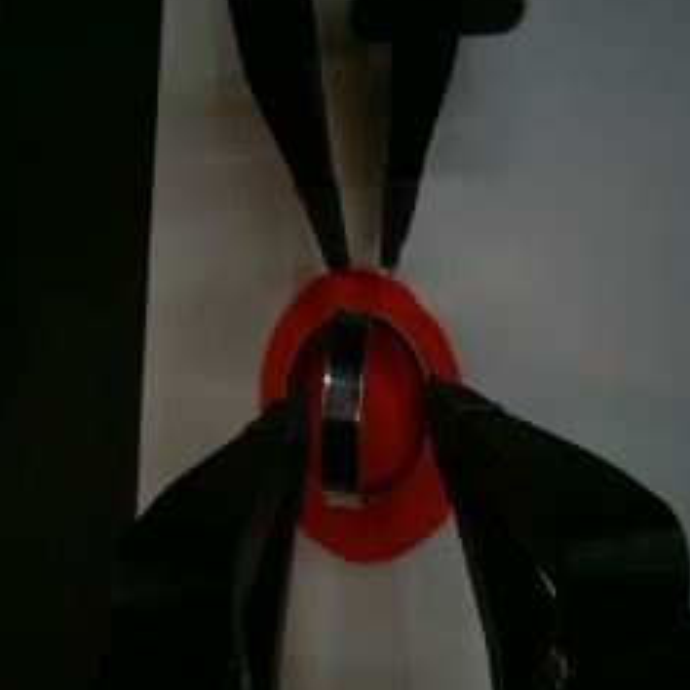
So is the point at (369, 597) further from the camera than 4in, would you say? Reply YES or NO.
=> YES.
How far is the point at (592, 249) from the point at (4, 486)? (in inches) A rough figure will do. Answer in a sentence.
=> The real-world distance between the point at (592, 249) and the point at (4, 486) is approximately 11in.
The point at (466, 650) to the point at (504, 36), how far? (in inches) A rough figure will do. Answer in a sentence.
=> In the real scene, the point at (466, 650) and the point at (504, 36) are separated by 8in, point to point.
